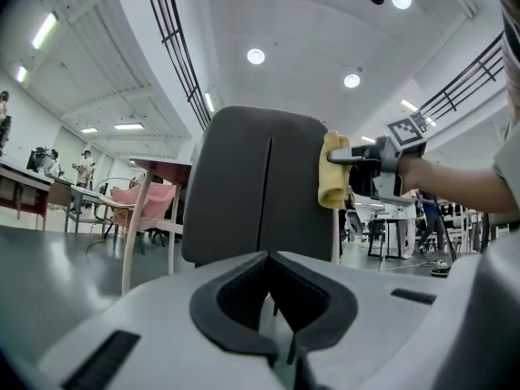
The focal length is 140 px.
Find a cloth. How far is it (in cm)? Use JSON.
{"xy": [332, 169], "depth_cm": 27.0}
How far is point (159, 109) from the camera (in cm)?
242.0
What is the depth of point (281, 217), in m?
0.305
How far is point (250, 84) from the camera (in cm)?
508.5
